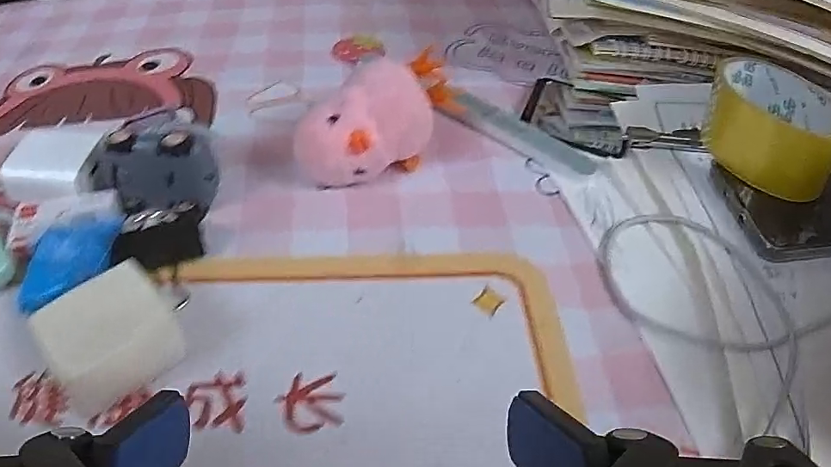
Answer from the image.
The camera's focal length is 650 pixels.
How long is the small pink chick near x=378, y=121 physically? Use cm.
7.3 centimeters
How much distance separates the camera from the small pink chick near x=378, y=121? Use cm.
31.4 centimeters
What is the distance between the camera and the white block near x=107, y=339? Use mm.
235 millimeters
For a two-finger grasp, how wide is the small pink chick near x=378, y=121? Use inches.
1.8 inches
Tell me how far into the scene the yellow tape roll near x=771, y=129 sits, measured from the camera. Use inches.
11.2 inches
